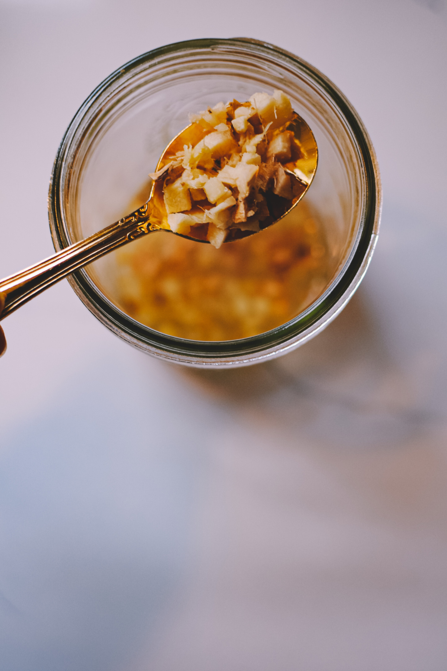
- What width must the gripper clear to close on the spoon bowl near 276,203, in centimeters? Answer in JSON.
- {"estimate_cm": 3.3}
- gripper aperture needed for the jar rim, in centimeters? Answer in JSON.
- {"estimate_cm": 8.6}
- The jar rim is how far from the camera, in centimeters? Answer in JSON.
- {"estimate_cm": 16.6}
